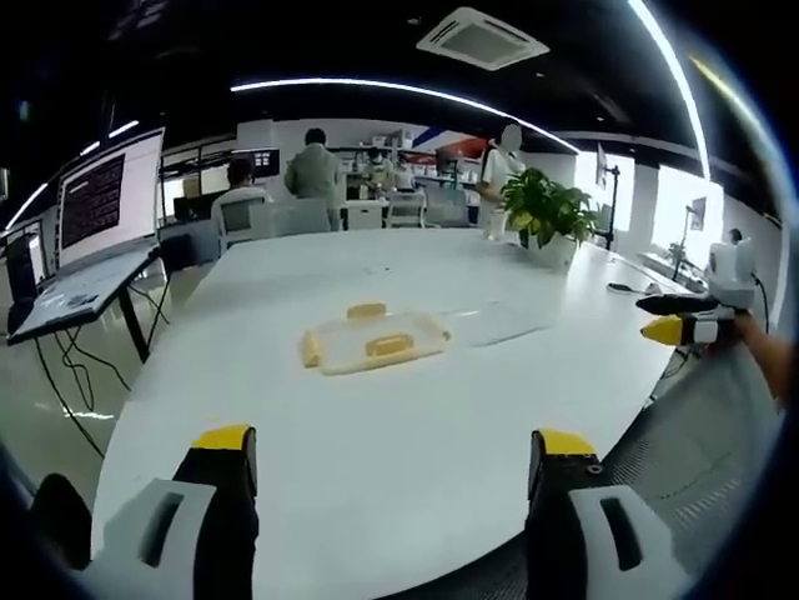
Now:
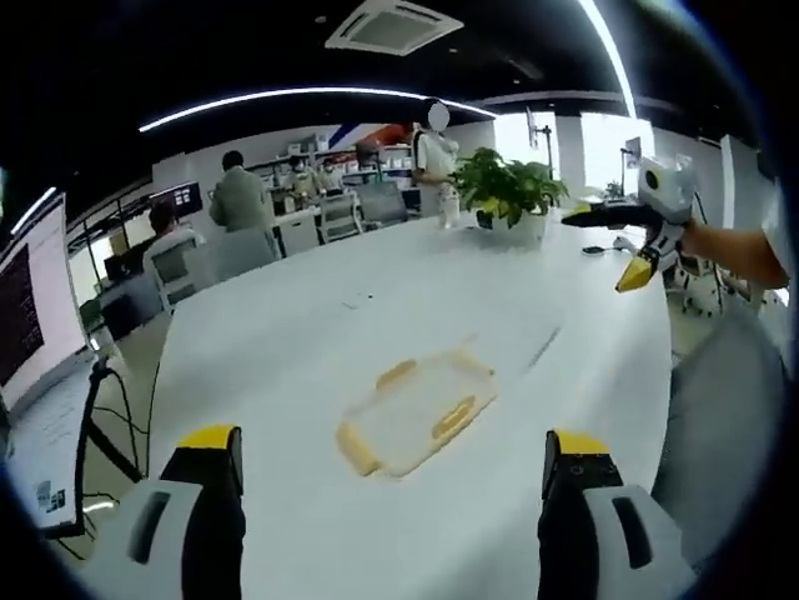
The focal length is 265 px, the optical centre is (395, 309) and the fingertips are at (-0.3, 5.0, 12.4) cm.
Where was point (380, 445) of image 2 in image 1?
[328, 353]
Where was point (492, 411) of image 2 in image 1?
[433, 360]
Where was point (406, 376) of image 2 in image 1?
[374, 318]
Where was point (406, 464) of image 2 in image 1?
[338, 368]
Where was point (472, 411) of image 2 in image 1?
[411, 351]
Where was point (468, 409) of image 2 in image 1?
[405, 345]
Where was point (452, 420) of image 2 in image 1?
[386, 346]
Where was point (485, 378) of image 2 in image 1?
[436, 335]
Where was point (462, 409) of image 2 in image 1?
[398, 341]
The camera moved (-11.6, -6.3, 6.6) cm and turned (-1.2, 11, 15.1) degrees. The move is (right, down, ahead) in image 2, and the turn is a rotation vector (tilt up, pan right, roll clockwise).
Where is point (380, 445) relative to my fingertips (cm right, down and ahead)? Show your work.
Same point in image 1: (328, 353)
Lens distortion: small
Corrected for the turn = (328, 353) rotated by (1.2, -11, -15.1) degrees = (286, 374)
Parallax in x = 286 - 380 = -94 px
Pixels from centre = 286 - 395 = -109 px
Depth = (focal length · move right - pixels from centre · move ahead) / parallax = (265 · (-11.6) - (-109) · 6.6) / (-94) = (-3074 - (-719.4)) / (-94) = -2354.6 / (-94) = 25.0 cm
Right of the camera ≈ -1.5 cm
Down from the camera ≈ 14.2 cm
Offset = (right, down, depth) - fingertips = (-1.5, 14.2, 25.0) - (-0.3, 5.0, 12.4) = (-1.2, 9.2, 12.6) cm
Between the fingers? no
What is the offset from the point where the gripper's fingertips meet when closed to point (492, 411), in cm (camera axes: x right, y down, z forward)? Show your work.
Same point in image 1: (433, 360)
Lens distortion: too large to triangulate
Depth by eye ≈ 27.5 cm
Right of the camera ≈ 11.3 cm
Down from the camera ≈ 11.8 cm
Offset = (right, down, depth) - fingertips = (11.3, 11.8, 27.5) - (-0.3, 5.0, 12.4) = (11.6, 6.8, 15.1) cm
Between the fingers? no
